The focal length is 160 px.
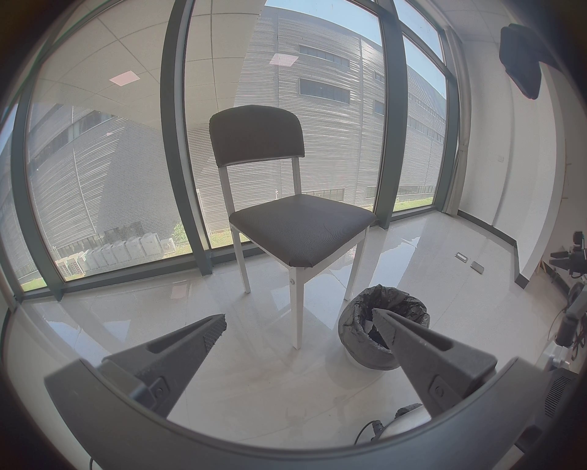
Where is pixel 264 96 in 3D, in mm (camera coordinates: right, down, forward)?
(-156, -749, 674)

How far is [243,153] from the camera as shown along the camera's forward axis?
1.589ft

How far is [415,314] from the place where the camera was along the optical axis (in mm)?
375

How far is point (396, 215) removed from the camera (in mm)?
1458

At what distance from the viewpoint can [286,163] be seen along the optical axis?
0.90 m

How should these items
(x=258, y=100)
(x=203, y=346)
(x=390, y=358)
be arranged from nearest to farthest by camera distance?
(x=203, y=346) → (x=390, y=358) → (x=258, y=100)

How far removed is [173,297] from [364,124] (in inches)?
65.95

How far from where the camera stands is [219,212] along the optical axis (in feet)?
2.91

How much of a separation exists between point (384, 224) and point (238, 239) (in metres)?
1.27

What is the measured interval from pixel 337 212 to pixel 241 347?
0.60 metres

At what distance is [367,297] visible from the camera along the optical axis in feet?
1.47

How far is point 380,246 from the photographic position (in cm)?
110.5

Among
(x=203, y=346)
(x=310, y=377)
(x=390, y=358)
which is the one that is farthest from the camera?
(x=310, y=377)

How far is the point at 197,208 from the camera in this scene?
0.80 metres

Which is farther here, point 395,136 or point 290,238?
point 395,136

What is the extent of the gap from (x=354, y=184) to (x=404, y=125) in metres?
0.64

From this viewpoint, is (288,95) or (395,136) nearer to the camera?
(288,95)

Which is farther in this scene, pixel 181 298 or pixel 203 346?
pixel 181 298

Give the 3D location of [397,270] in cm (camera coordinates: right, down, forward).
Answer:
(64.6, 21.6, 86.8)

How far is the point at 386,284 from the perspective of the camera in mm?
782

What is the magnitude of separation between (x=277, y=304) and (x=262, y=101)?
1045mm

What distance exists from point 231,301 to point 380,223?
1.36 meters

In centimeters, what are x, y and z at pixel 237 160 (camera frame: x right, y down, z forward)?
(-18.8, -25.0, 48.0)
